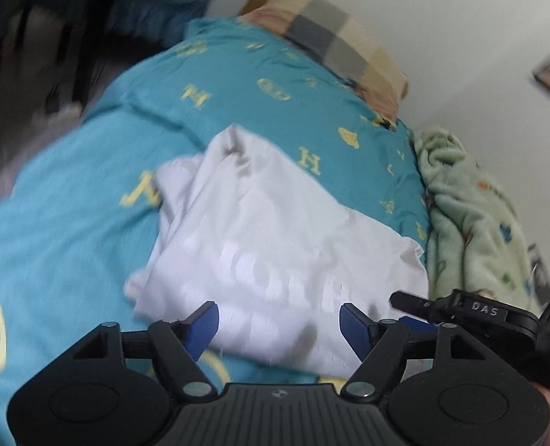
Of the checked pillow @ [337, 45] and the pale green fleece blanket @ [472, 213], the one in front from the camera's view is the pale green fleece blanket.
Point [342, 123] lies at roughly 64.8cm from the camera.
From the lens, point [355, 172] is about 53.7cm away.
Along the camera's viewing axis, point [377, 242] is 35.2cm out.
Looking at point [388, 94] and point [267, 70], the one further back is point [388, 94].
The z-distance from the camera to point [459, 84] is 118.5cm.
